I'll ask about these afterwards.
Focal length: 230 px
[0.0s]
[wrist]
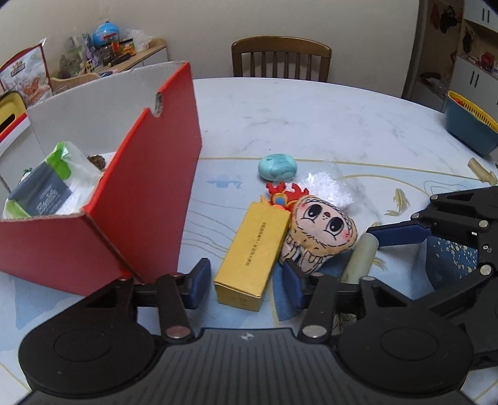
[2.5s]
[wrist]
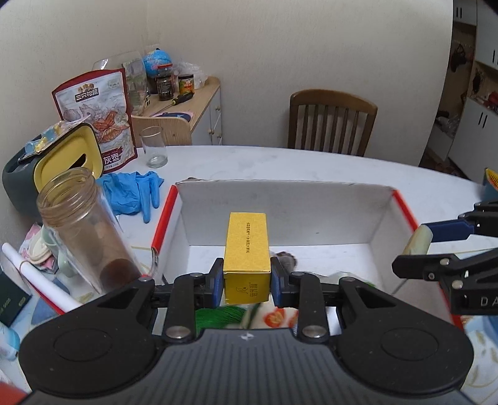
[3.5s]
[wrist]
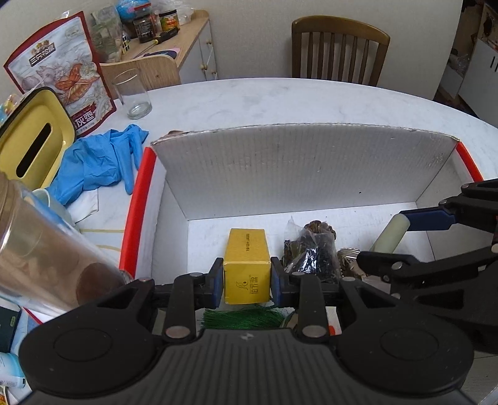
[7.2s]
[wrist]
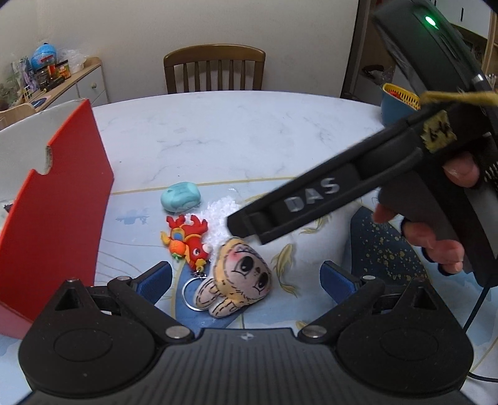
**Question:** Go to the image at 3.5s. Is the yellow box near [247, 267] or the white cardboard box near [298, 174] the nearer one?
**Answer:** the yellow box

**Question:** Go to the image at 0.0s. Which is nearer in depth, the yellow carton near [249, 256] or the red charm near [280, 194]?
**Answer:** the yellow carton

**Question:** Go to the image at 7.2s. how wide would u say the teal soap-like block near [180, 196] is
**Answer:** 3.9 cm

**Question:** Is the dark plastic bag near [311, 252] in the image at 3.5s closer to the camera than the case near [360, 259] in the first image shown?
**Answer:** no

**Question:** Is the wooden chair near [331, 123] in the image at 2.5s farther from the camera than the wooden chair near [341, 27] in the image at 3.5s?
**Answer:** yes

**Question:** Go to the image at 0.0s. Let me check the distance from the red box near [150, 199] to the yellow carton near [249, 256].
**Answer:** 7.0 cm

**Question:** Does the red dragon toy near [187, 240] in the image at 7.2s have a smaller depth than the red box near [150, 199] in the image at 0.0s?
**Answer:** no

